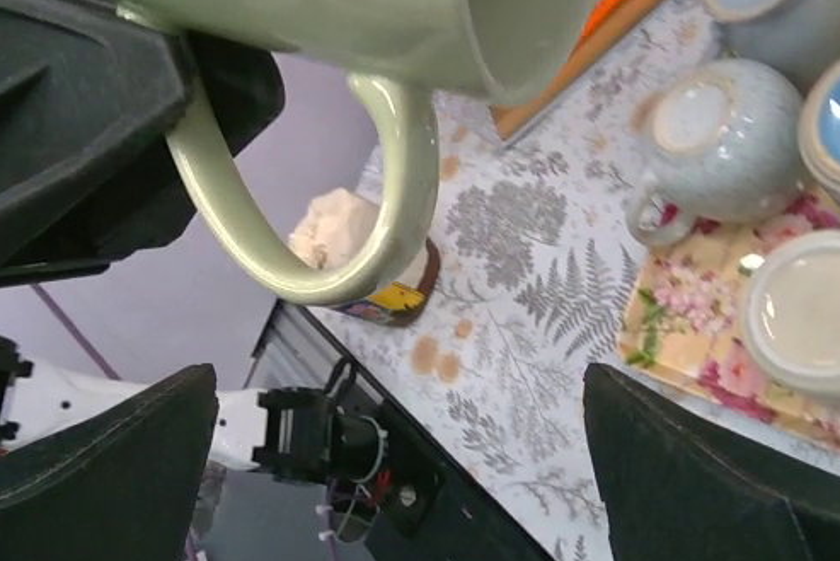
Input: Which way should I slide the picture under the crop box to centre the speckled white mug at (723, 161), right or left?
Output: Left.
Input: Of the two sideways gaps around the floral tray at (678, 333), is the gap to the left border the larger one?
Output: Yes.
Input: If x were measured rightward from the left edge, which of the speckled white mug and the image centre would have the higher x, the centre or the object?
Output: The object.
